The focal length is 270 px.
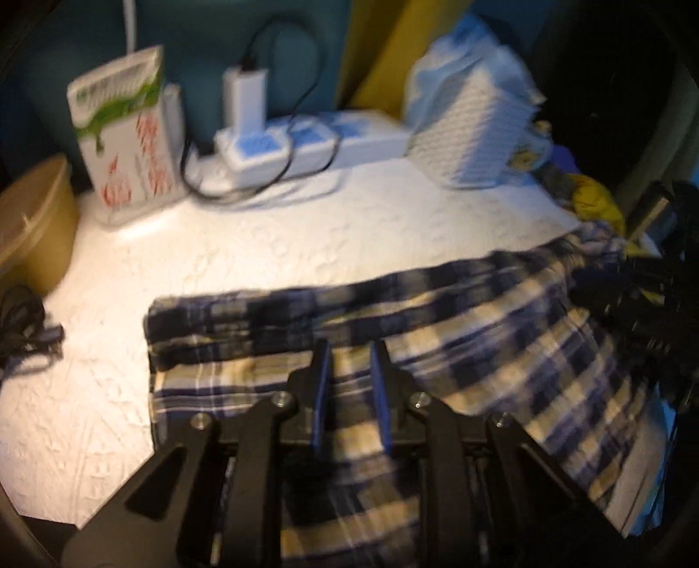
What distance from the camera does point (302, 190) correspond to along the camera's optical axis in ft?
0.66

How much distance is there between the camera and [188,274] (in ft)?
0.47

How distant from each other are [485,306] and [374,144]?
17.4cm

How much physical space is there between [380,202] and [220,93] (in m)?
0.17

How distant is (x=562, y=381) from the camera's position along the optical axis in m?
0.12

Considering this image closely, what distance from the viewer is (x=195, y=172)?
0.18 meters

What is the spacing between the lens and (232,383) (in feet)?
0.35

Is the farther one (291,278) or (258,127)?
(258,127)

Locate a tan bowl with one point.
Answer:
(30, 223)

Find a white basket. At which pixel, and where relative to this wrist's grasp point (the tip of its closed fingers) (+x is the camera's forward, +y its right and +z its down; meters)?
(476,135), offset (0.058, 0.114, -0.165)

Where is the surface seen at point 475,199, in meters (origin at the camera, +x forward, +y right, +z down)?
(0.244, 0.133, -0.087)

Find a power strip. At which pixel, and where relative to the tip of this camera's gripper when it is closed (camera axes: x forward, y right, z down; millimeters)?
[314, 143], offset (67, -26, -149)

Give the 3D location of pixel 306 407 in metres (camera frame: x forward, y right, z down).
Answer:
(0.078, -0.013, 0.039)

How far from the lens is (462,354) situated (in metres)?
0.13

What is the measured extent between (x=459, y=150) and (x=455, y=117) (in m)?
0.03

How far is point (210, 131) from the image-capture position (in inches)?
7.53

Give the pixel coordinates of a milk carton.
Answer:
(126, 143)

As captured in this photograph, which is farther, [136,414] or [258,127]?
[258,127]

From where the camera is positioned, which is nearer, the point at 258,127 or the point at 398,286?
the point at 398,286

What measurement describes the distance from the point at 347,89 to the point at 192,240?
0.22m

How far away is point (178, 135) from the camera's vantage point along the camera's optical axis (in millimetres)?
160
